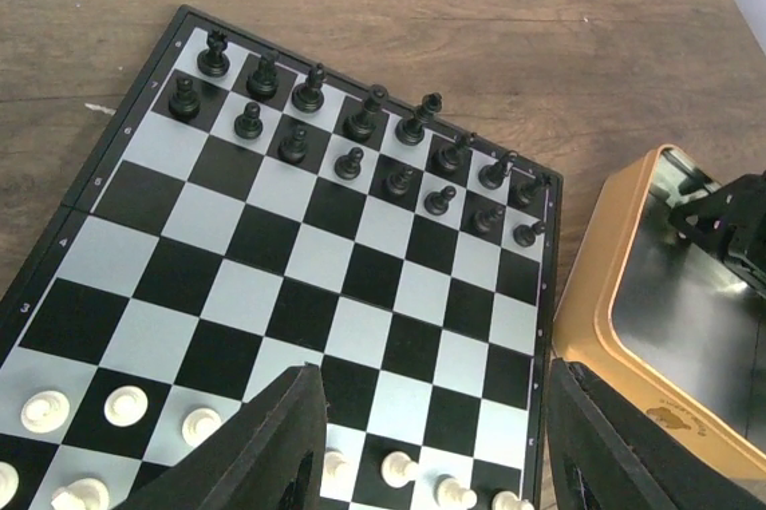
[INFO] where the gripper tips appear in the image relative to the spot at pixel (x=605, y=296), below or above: below
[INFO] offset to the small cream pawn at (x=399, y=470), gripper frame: left by 2 centimetres, down by 16 centimetres, forward by 11 centimetres
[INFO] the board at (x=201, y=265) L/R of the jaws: left
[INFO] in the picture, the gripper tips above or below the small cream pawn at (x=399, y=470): above
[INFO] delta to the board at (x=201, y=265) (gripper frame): left by 12 centimetres, down by 7 centimetres, forward by 15 centimetres
